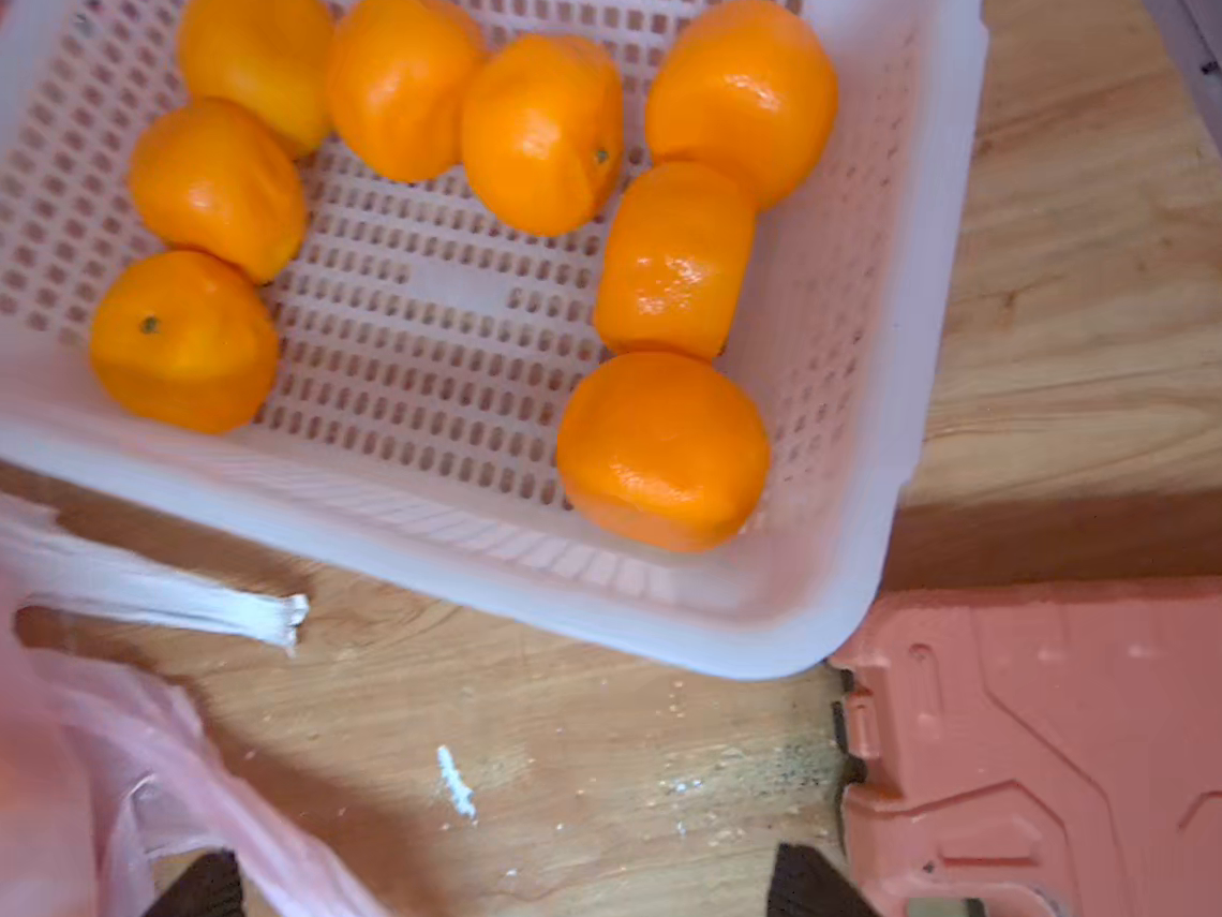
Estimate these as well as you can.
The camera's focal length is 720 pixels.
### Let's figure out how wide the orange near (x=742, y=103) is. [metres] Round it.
about 0.07 m

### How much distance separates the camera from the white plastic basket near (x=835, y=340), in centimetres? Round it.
about 24 cm

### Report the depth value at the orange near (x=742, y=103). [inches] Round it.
about 11 in

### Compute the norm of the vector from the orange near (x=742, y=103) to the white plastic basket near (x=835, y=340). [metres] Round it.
about 0.10 m

